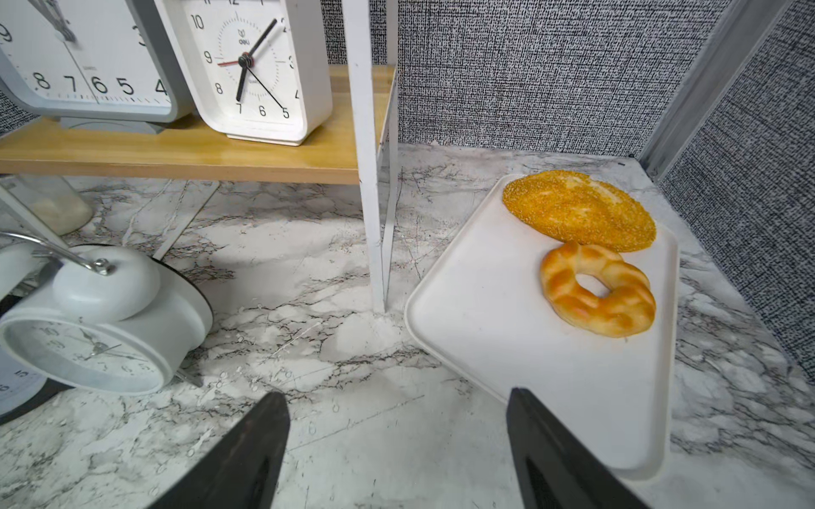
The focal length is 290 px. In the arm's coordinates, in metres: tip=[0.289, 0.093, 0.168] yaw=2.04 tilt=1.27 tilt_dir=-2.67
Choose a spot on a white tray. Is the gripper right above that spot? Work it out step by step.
White tray: pixel (482, 319)
Spot straight below the gripper: (402, 492)
Error right in the picture ≈ 0.083 m
Error up in the picture ≈ 0.131 m
Picture right, in the arm's axes = (cos(yaw), sin(yaw)) = (cos(2.04), sin(2.04)) = (-0.452, 0.892)
Picture up, in the arm's axes = (-sin(yaw), cos(yaw)) = (-0.892, -0.452)
Move = error right × picture right + error up × picture up = 0.083 × (-0.452, 0.892) + 0.131 × (-0.892, -0.452) = (-0.154, 0.015) m
Target = tip + move = (0.289, 0.093) + (-0.154, 0.015) = (0.135, 0.108) m
Distance to move = √((-0.154)² + 0.015²) = 0.155 m
Lined up (within 0.02 m)? 0.155 ≥ 0.02, so no
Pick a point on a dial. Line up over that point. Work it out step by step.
Dial: pixel (86, 66)
Spot straight below the gripper: (402, 492)
Error right in the picture ≈ -0.220 m
Error up in the picture ≈ 0.191 m
Picture right, in the arm's axes = (cos(yaw), sin(yaw)) = (cos(2.04), sin(2.04)) = (-0.452, 0.892)
Picture up, in the arm's axes = (-sin(yaw), cos(yaw)) = (-0.892, -0.452)
Move = error right × picture right + error up × picture up = -0.220 × (-0.452, 0.892) + 0.191 × (-0.892, -0.452) = (-0.071, -0.283) m
Target = tip + move = (0.289, 0.093) + (-0.071, -0.283) = (0.218, -0.190) m
Distance to move = √((-0.071)² + (-0.283)²) = 0.292 m
Lined up already (within 0.02 m)? 0.292 ≥ 0.02, so no
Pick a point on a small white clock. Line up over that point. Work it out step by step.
Small white clock: pixel (250, 46)
Spot straight below the gripper: (402, 492)
Error right in the picture ≈ -0.086 m
Error up in the picture ≈ 0.161 m
Picture right, in the arm's axes = (cos(yaw), sin(yaw)) = (cos(2.04), sin(2.04)) = (-0.452, 0.892)
Picture up, in the arm's axes = (-sin(yaw), cos(yaw)) = (-0.892, -0.452)
Move = error right × picture right + error up × picture up = -0.086 × (-0.452, 0.892) + 0.161 × (-0.892, -0.452) = (-0.105, -0.149) m
Target = tip + move = (0.289, 0.093) + (-0.105, -0.149) = (0.184, -0.056) m
Distance to move = √((-0.105)² + (-0.149)²) = 0.182 m
Lined up already (within 0.02 m)? 0.182 ≥ 0.02, so no
